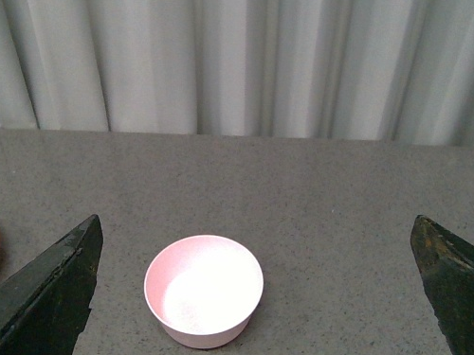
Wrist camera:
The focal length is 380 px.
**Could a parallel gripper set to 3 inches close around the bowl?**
No

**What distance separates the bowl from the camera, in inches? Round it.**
17

